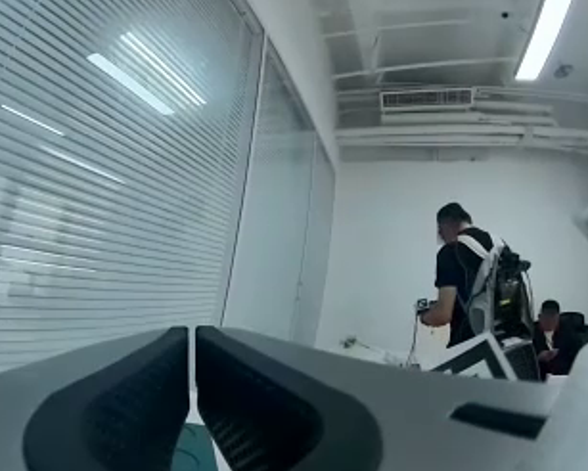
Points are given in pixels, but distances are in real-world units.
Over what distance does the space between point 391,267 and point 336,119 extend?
5.436ft

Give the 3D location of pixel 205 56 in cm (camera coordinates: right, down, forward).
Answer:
(-26.1, -59.6, 81.7)

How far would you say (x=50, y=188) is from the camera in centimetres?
39.9

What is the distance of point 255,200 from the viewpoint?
126.4cm

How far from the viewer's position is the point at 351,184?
3.405 metres

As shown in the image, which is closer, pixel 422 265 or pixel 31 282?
pixel 31 282

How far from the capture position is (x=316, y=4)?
213.5 centimetres

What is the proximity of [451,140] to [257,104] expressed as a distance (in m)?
2.523

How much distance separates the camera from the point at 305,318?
2.502 m

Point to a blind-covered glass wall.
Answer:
(2,186)

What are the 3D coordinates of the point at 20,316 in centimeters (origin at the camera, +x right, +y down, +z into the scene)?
(-47.1, 17.2, 36.5)

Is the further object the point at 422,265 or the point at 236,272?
the point at 422,265

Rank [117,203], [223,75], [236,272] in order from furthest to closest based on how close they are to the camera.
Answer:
[236,272] > [223,75] > [117,203]

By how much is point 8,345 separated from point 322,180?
2.506 metres

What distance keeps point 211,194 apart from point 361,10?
7.370 ft

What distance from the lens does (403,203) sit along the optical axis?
10.827 ft

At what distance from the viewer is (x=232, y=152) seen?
3.430 feet

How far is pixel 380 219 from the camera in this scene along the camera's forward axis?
10.831ft
